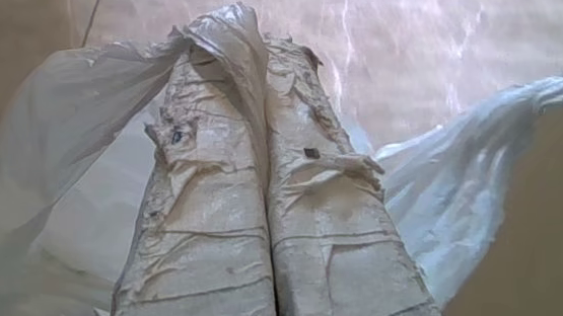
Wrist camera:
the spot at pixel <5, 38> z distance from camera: 92.1 cm
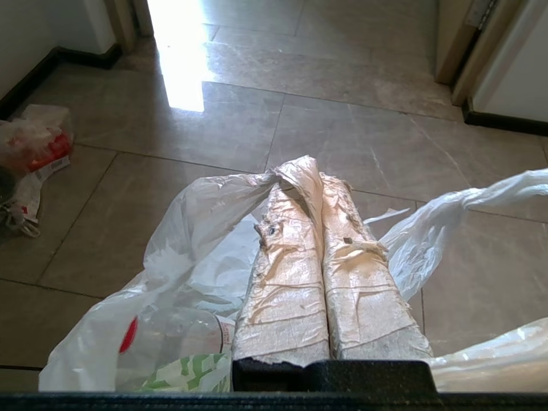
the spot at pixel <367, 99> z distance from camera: 122.6 cm
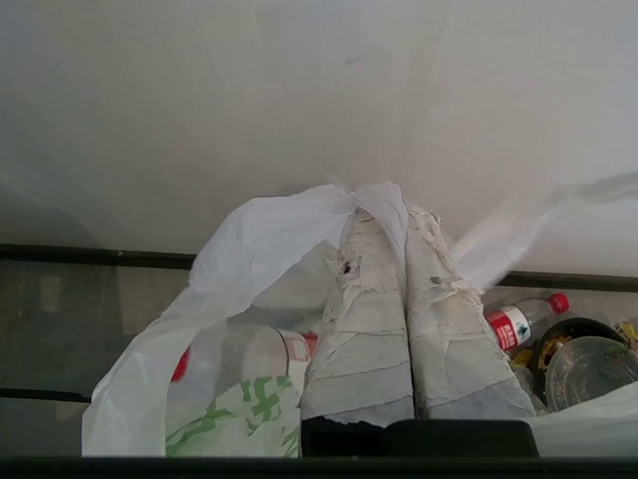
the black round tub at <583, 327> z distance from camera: 63.7 cm
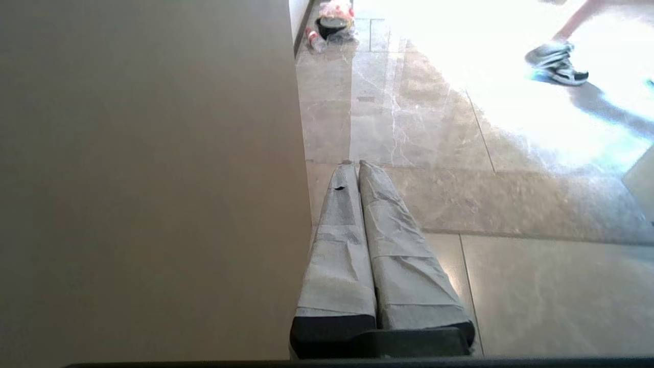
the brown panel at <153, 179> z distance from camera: 19.2 cm
